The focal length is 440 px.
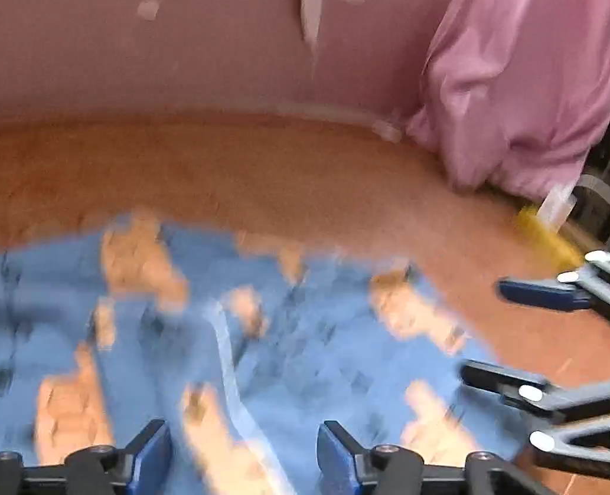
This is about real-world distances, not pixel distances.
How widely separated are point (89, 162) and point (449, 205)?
459 mm

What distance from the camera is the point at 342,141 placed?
646 millimetres

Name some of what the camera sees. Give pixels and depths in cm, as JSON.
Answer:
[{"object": "pants", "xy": [133, 363], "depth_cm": 20.8}, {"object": "pink wall", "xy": [121, 45], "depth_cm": 46.3}, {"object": "wooden floor", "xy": [180, 174], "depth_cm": 40.3}, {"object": "cloth", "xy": [428, 347], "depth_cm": 30.5}]

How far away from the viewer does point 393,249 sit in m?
0.421

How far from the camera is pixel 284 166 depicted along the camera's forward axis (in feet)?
1.624

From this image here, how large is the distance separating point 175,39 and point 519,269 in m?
0.524

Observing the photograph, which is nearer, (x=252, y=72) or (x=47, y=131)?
(x=47, y=131)

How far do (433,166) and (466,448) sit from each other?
22.33 inches

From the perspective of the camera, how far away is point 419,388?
26.6 centimetres

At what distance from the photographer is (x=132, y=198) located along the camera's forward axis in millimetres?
345

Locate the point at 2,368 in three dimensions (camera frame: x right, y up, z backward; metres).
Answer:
(-0.148, -0.055, -0.172)

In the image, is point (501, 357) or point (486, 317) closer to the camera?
point (501, 357)

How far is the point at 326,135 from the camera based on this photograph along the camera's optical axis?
0.640 metres

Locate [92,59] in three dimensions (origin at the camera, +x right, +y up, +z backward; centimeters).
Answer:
(-24.2, 23.7, -44.9)

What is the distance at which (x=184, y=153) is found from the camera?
443mm

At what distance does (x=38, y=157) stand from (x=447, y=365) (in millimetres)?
395

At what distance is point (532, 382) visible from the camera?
0.235 metres

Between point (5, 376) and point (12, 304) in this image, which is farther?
point (12, 304)
